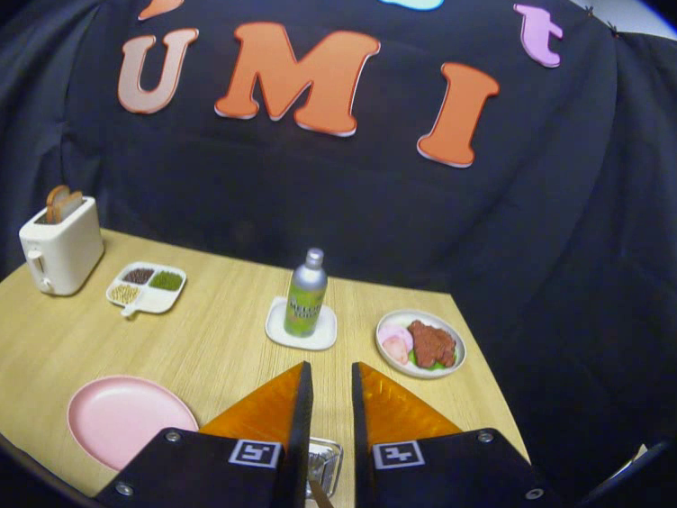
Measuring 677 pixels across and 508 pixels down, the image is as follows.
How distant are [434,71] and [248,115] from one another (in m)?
0.458

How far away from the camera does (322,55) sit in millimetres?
524

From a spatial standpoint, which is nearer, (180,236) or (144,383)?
(144,383)

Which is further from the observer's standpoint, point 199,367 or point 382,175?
point 382,175

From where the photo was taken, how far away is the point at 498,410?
0.419 m

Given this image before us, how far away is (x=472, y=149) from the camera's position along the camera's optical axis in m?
0.626

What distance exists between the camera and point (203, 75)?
1.815 feet

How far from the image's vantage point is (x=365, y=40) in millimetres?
494

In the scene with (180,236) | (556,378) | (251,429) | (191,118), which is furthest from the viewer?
(180,236)

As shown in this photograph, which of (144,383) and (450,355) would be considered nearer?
(144,383)

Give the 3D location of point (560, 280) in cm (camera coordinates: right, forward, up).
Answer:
(63.4, 66.8, -9.2)

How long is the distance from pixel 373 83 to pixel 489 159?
1.161 ft

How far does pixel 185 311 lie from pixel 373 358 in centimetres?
38.4

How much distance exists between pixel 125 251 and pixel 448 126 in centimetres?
90.1

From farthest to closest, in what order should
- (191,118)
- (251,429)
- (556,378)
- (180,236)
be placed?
(180,236) → (191,118) → (556,378) → (251,429)

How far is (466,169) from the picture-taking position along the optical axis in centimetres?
65.4

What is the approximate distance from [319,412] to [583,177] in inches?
36.76

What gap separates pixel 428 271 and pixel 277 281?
43.1cm

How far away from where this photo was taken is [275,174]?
700 mm

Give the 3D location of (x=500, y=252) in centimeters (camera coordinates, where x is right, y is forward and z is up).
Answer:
(46.3, 75.3, 0.2)

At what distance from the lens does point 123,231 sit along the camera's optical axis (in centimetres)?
85.8

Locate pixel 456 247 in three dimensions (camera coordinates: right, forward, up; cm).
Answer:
(33.9, 79.9, 2.1)

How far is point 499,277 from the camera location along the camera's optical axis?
0.784 m
